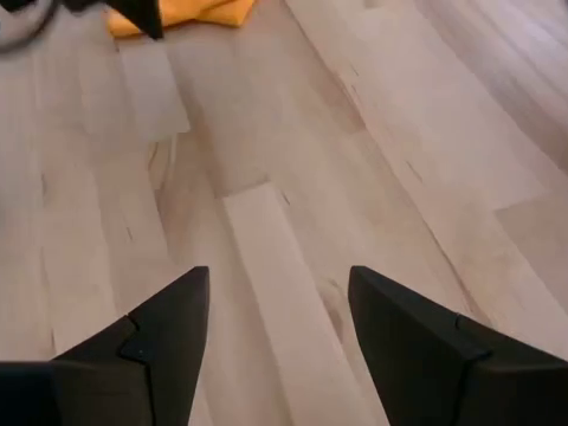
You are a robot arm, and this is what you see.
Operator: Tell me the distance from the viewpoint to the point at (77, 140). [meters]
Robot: 0.334m
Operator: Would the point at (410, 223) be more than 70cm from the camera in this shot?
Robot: no
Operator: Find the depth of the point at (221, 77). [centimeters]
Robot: 36.4cm
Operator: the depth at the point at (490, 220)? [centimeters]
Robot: 28.6cm
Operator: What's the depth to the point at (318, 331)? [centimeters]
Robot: 25.1cm
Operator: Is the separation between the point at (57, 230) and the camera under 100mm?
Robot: no
